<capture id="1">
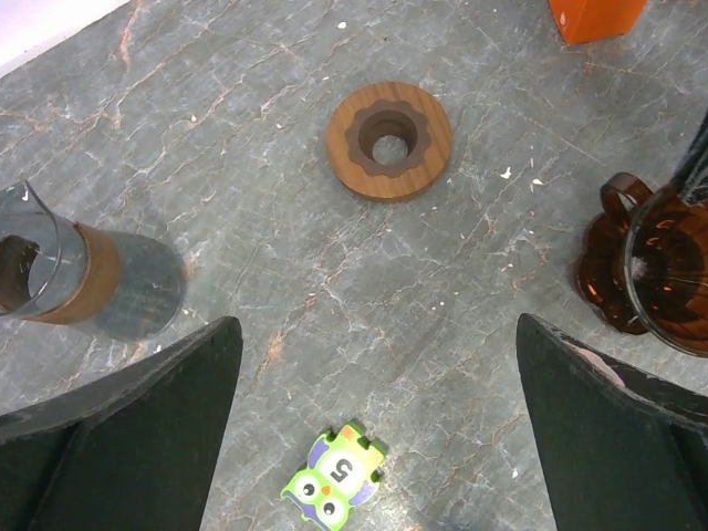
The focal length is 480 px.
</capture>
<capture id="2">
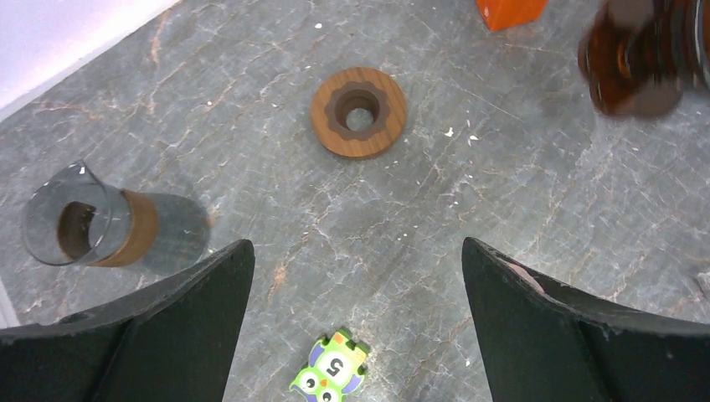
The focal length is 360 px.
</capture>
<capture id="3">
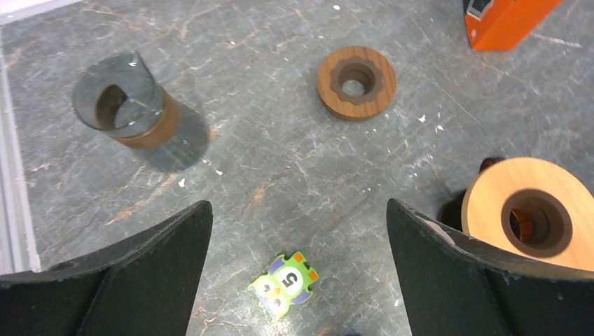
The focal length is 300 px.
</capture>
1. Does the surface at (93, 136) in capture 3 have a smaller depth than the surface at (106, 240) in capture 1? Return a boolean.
false
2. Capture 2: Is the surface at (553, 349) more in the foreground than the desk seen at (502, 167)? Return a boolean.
true
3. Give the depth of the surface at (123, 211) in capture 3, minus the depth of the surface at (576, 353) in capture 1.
0.260m
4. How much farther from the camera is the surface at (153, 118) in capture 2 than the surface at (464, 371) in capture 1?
0.073m
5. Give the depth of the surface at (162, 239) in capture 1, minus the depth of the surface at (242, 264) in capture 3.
0.065m
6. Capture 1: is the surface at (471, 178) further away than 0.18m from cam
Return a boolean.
true
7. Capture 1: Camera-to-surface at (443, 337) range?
0.360m
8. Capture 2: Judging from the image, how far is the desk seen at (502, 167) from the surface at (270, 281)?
0.265m
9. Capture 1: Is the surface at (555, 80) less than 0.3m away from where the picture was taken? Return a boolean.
false
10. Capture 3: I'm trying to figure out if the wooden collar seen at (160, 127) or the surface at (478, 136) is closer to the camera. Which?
the wooden collar seen at (160, 127)
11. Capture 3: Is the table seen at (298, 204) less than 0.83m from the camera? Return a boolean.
true
